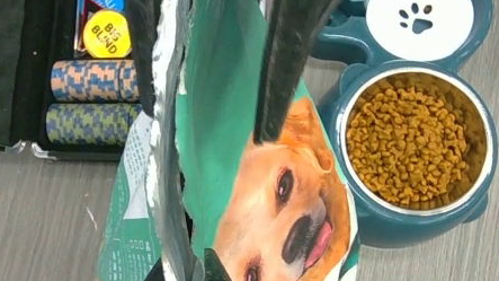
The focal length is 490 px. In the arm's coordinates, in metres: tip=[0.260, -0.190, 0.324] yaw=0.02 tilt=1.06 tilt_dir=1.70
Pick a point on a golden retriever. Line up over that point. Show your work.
Golden retriever: at (281, 244)
Where the gripper would land: (257, 273)
Error right in the image ~ 0.028 m
Error up in the image ~ 0.006 m
Image right, in the arm's axes = (cos(yaw), sin(yaw)) = (cos(0.02), sin(0.02)) = (1.000, 0.020)
Image up, in the arm's axes = (-sin(yaw), cos(yaw)) = (-0.020, 1.000)
Move = error right * image right + error up * image up = 0.028 * (1.000, 0.020) + 0.006 * (-0.020, 1.000) = (0.028, 0.007) m
Target = tip + move = (0.260, -0.190) + (0.028, 0.007) = (0.288, -0.183) m
Distance to move = sqrt(0.028**2 + 0.007**2) = 0.029 m
Lined up already (within 0.02 m)? 0.029 >= 0.02, so no
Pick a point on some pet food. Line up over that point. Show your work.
Pet food: at (406, 142)
Where the gripper would land: (257, 273)
Error right in the image ~ 0.124 m
Error up in the image ~ 0.099 m
Image right, in the arm's axes = (cos(yaw), sin(yaw)) = (cos(0.02), sin(0.02)) = (1.000, 0.020)
Image up, in the arm's axes = (-sin(yaw), cos(yaw)) = (-0.020, 1.000)
Move = error right * image right + error up * image up = 0.124 * (1.000, 0.020) + 0.099 * (-0.020, 1.000) = (0.122, 0.101) m
Target = tip + move = (0.260, -0.190) + (0.122, 0.101) = (0.382, -0.089) m
Distance to move = sqrt(0.122**2 + 0.101**2) = 0.158 m
Lined up already (within 0.02 m)? 0.158 >= 0.02, so no
